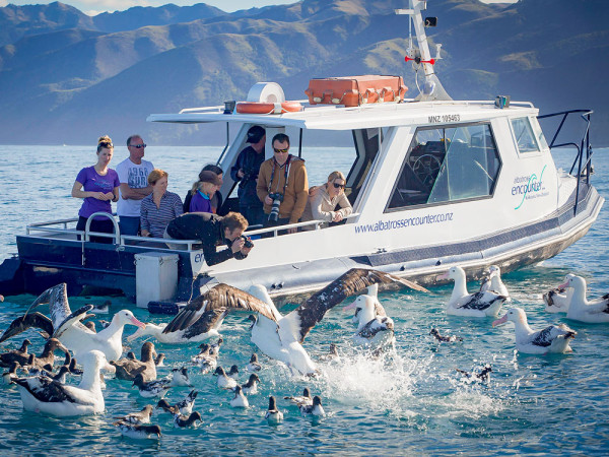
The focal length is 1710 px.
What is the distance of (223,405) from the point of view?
1625 centimetres

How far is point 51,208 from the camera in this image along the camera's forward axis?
5578 cm

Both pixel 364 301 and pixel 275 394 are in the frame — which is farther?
pixel 364 301

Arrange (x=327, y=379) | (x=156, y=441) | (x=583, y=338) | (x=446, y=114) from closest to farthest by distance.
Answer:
(x=156, y=441) → (x=327, y=379) → (x=583, y=338) → (x=446, y=114)

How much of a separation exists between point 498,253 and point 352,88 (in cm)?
331

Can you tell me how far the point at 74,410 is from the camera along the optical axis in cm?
1545

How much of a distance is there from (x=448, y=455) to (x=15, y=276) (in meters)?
10.1

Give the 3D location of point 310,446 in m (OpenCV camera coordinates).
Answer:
(0.05, 1.83, 14.31)

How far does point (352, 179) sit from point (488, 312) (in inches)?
181

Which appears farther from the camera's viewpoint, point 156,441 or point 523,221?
point 523,221

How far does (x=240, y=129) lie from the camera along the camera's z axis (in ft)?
83.5

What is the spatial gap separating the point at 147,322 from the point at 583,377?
549cm

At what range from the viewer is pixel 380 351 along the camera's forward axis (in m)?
18.9

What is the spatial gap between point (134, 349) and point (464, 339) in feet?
13.3

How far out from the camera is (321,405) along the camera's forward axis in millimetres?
15727

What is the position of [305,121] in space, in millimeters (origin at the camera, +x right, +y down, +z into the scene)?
(6, -1337, 21297)

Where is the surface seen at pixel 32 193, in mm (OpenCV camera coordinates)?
(-10667, -1376, 67000)

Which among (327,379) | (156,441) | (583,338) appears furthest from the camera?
(583,338)

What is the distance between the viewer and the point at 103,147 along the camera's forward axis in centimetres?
2202

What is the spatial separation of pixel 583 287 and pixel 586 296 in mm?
2248

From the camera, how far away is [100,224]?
74.1ft

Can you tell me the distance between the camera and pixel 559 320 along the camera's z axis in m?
22.4
